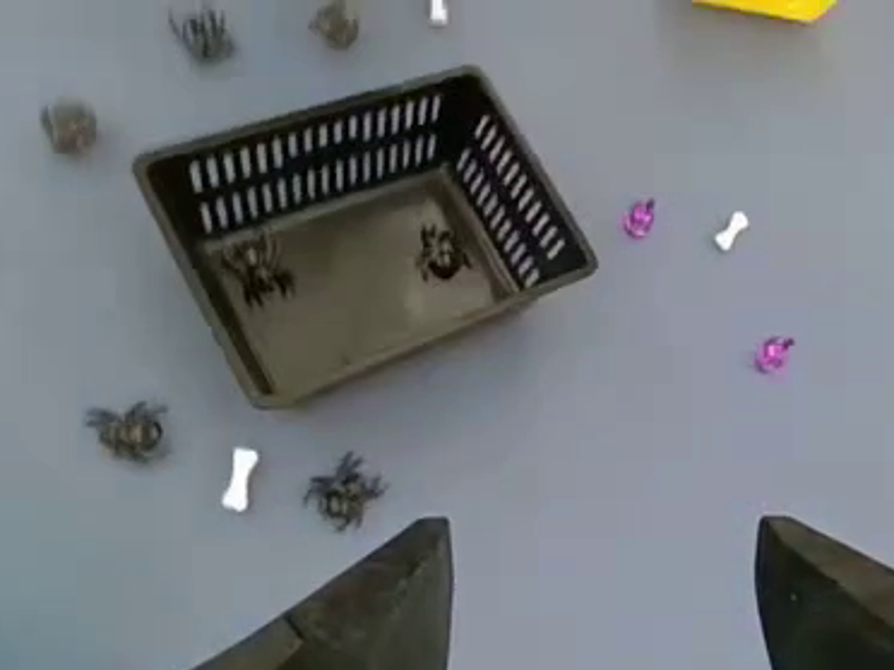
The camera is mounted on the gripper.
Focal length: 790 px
### Given the black basket near (402, 154) and the small dark trinket near (342, 491), which one is closer to the end-effector's fingertips?
a: the small dark trinket b: the black basket
a

### Is a 0.5 m forward movement of the gripper going to overshoot the dark spider near (438, 260) with the fingertips?
a: No b: Yes
b

### Would the dark spider near (438, 260) need to move right or left in this photo to end up aligned with the gripper?
a: left b: right
b

### To land on the dark spider near (438, 260), should the small dark trinket near (342, 491) move up or down on screen?
a: up b: down
a

